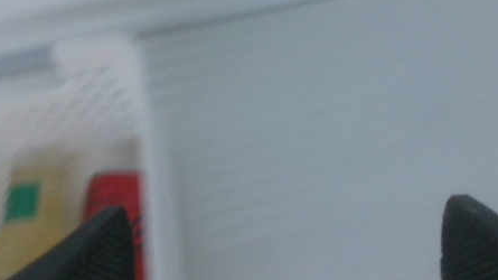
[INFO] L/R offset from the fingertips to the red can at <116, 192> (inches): 5 left
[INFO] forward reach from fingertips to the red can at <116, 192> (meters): 0.23
